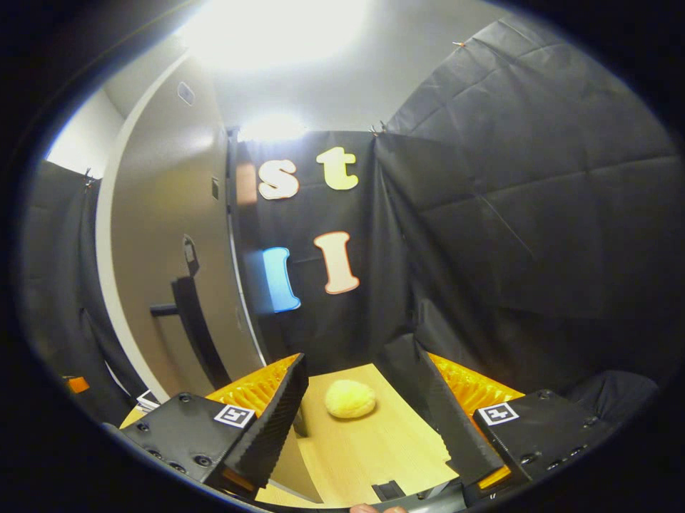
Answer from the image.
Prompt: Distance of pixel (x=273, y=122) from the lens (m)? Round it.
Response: ~0.99 metres

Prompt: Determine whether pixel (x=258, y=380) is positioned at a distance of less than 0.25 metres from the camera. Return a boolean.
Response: true

